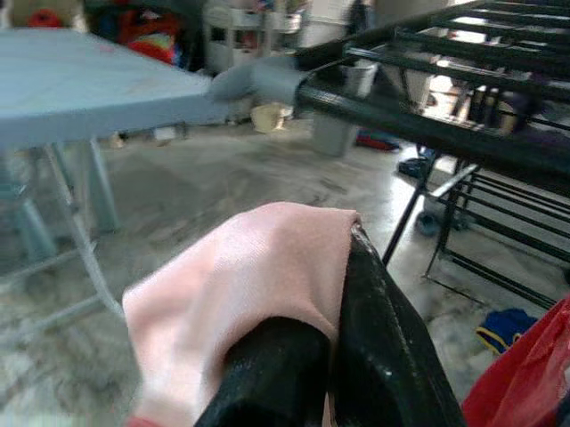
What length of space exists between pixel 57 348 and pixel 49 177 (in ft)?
1.485

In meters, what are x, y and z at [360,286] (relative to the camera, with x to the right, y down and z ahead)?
(0.014, 0.014, 0.066)

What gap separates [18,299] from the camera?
1.079 m

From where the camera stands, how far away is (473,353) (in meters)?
1.056

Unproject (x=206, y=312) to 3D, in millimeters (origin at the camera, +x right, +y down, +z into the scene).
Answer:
(-15, 21, 73)

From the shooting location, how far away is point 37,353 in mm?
935

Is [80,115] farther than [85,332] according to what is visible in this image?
No

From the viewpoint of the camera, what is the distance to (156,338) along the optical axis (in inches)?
3.75

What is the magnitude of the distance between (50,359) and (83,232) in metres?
0.338

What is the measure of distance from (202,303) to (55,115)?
1.603ft

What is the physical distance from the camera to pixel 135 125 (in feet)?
1.753

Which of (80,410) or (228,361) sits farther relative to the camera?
(80,410)

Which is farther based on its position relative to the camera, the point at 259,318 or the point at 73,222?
the point at 73,222

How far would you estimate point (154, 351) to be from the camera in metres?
0.094

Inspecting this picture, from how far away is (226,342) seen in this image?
0.061 meters

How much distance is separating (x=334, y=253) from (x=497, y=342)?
1.249 meters

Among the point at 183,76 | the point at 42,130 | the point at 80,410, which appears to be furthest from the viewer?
the point at 80,410

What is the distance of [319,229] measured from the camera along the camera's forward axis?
0.255 feet

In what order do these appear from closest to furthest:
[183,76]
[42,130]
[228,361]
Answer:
[228,361] < [42,130] < [183,76]

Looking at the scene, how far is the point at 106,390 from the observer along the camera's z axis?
2.844ft

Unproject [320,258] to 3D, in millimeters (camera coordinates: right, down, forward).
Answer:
(7, 9, 71)

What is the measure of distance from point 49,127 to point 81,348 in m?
0.721
